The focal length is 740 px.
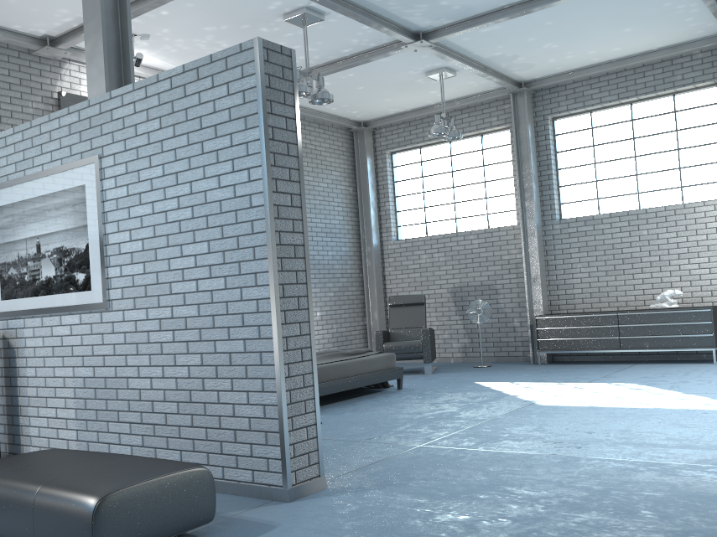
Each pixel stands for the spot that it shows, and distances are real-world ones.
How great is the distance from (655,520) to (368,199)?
9.29 meters

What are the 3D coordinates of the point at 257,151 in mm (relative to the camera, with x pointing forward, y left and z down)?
(4038, 550, -636)

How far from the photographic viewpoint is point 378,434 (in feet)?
18.9

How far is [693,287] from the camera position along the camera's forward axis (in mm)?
9547

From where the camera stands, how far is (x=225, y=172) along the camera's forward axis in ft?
13.7

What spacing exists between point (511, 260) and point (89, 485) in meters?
8.66

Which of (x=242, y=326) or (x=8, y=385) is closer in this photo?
(x=242, y=326)

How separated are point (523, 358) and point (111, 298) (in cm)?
739

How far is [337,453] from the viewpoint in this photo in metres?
5.11

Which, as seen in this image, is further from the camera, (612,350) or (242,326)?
(612,350)

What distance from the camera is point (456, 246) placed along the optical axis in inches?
455

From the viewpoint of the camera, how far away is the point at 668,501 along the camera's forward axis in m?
3.48

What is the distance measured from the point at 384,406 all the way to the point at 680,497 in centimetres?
392

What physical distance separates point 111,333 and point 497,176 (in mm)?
7753

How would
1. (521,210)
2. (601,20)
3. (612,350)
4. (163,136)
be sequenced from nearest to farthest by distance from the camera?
(163,136) < (601,20) < (612,350) < (521,210)

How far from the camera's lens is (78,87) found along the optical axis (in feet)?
27.2

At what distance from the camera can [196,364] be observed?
14.2ft

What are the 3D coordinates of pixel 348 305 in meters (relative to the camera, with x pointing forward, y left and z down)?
(11.97, 0.16, 0.60)

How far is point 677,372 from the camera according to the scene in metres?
8.37

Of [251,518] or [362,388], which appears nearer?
[251,518]

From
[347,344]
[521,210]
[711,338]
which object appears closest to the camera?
[711,338]

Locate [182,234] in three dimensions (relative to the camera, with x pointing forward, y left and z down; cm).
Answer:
(440, 104, -20)

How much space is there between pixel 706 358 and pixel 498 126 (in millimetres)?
4346
